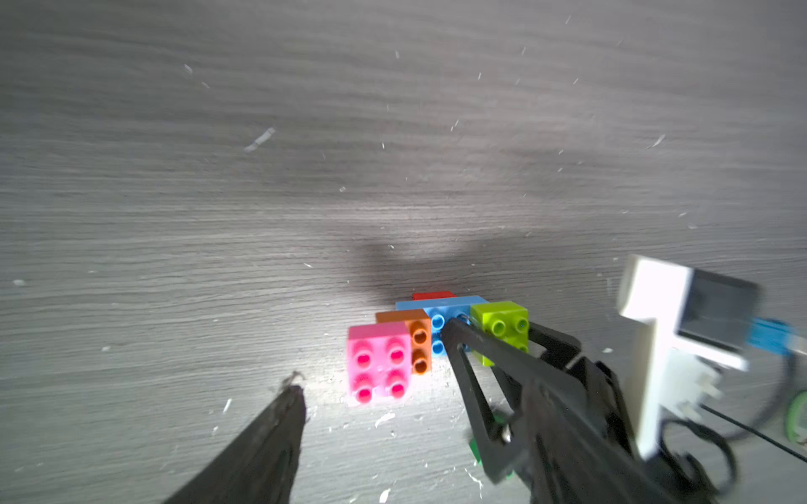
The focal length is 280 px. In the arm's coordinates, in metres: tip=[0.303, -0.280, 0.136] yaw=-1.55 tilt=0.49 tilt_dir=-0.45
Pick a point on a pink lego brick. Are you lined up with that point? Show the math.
Pink lego brick: at (379, 343)
Going straight down, the gripper lands at: (389, 346)
Gap right in the image ≈ -0.005 m
Gap up in the image ≈ 0.002 m
Image right, in the arm's axes = (cos(yaw), sin(yaw)) = (cos(-1.55), sin(-1.55)) = (0.021, -1.000)
Image up, in the arm's axes = (-sin(yaw), cos(yaw)) = (1.000, 0.021)
Move = gap right × image right + gap up × image up = -0.005 × (0.021, -1.000) + 0.002 × (1.000, 0.021) = (0.002, 0.005) m
New position = tip + move = (0.303, -0.280) + (0.002, 0.005) = (0.305, -0.275) m
Distance to move = √(0.002² + 0.005²) = 0.005 m
Lined up (within 0.02 m)? 0.005 < 0.02, so yes
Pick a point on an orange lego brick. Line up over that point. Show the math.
Orange lego brick: at (418, 322)
Going straight down, the gripper lands at: (389, 346)
Gap right in the image ≈ 0.019 m
Gap up in the image ≈ 0.006 m
Image right, in the arm's axes = (cos(yaw), sin(yaw)) = (cos(-1.55), sin(-1.55)) = (0.021, -1.000)
Image up, in the arm's axes = (-sin(yaw), cos(yaw)) = (1.000, 0.021)
Move = gap right × image right + gap up × image up = 0.019 × (0.021, -1.000) + 0.006 × (1.000, 0.021) = (0.006, -0.019) m
New position = tip + move = (0.303, -0.280) + (0.006, -0.019) = (0.309, -0.299) m
Distance to move = √(0.006² + (-0.019)²) = 0.01992 m
Lined up before moving (within 0.02 m)? 0.01992 < 0.02, so yes
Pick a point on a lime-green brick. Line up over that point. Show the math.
Lime-green brick: at (502, 319)
Going straight down, the gripper lands at: (389, 346)
Gap right in the image ≈ 0.072 m
Gap up in the image ≈ 0.005 m
Image right, in the arm's axes = (cos(yaw), sin(yaw)) = (cos(-1.55), sin(-1.55)) = (0.021, -1.000)
Image up, in the arm's axes = (-sin(yaw), cos(yaw)) = (1.000, 0.021)
Move = gap right × image right + gap up × image up = 0.072 × (0.021, -1.000) + 0.005 × (1.000, 0.021) = (0.007, -0.072) m
New position = tip + move = (0.303, -0.280) + (0.007, -0.072) = (0.310, -0.352) m
Distance to move = √(0.007² + (-0.072)²) = 0.072 m
Lined up before moving (within 0.02 m)? 0.072 ≥ 0.02, so no
